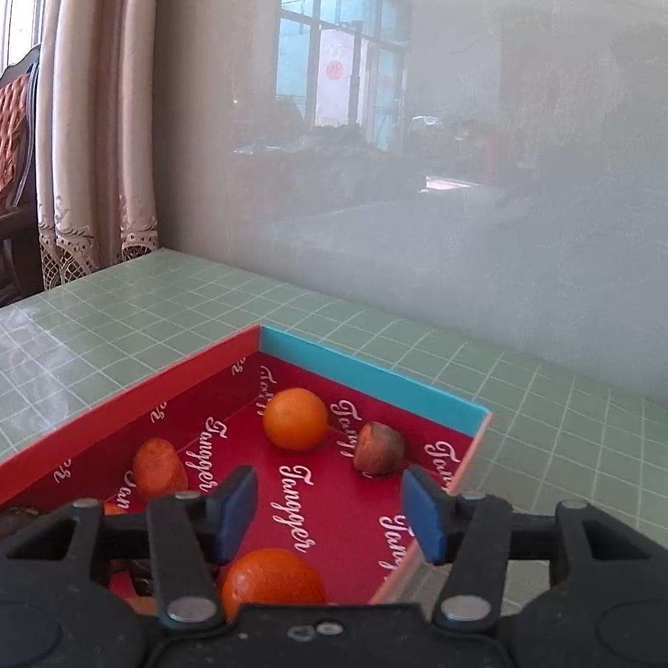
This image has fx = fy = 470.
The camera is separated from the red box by 22.7 cm.
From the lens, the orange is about 16.6 cm away.
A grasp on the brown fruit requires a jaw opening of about 3.0 cm.
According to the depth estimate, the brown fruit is 26.3 cm from the camera.
